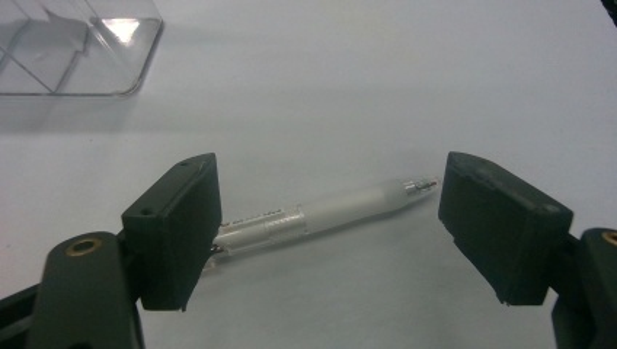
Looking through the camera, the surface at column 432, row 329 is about 11 cm away.
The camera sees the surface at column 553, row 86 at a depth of 15 cm.
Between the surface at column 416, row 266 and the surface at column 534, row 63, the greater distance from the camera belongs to the surface at column 534, row 63.
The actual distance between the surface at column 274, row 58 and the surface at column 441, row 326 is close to 14 cm.
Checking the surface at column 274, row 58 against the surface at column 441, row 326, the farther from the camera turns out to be the surface at column 274, row 58.
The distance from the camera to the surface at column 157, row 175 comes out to 14 cm.
